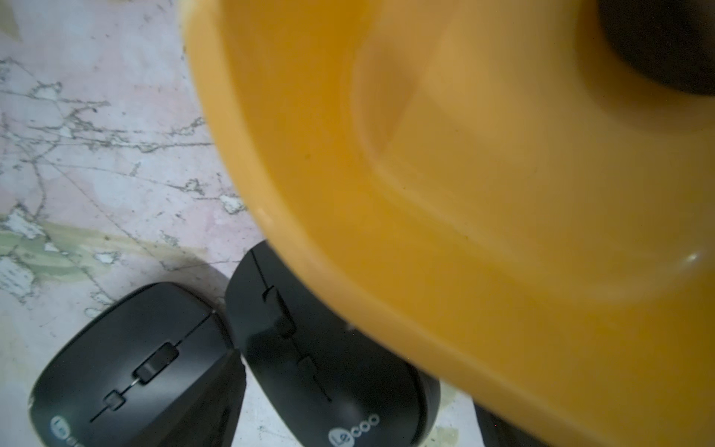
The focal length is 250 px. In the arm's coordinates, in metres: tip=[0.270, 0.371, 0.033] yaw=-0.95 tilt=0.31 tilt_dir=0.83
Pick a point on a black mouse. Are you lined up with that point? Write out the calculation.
Black mouse: at (145, 380)
Going straight down, the gripper lands at: (355, 364)
Error right in the picture ~ -0.082 m
Error up in the picture ~ -0.009 m
Picture right, in the arm's axes = (cos(yaw), sin(yaw)) = (cos(-0.95), sin(-0.95)) = (0.582, -0.813)
Picture up, in the arm's axes = (-sin(yaw), cos(yaw)) = (0.813, 0.582)
Move = error right * picture right + error up * picture up = -0.082 * (0.582, -0.813) + (-0.009) * (0.813, 0.582) = (-0.055, 0.061) m
Goal = tip + move = (0.270, 0.371) + (-0.055, 0.061) = (0.215, 0.432) m
Distance to move = sqrt((-0.055)**2 + 0.061**2) = 0.082 m
Lined up (within 0.02 m)? 0.082 >= 0.02, so no
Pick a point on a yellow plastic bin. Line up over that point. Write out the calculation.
Yellow plastic bin: at (475, 182)
Going straight down, the gripper lands at: (355, 364)
Error right in the picture ~ 0.043 m
Error up in the picture ~ 0.064 m
Picture right, in the arm's axes = (cos(yaw), sin(yaw)) = (cos(-0.95), sin(-0.95)) = (0.582, -0.813)
Picture up, in the arm's axes = (-sin(yaw), cos(yaw)) = (0.813, 0.582)
Move = error right * picture right + error up * picture up = 0.043 * (0.582, -0.813) + 0.064 * (0.813, 0.582) = (0.077, 0.002) m
Goal = tip + move = (0.270, 0.371) + (0.077, 0.002) = (0.347, 0.373) m
Distance to move = sqrt(0.077**2 + 0.002**2) = 0.077 m
Already lined up (within 0.02 m)? 0.077 >= 0.02, so no
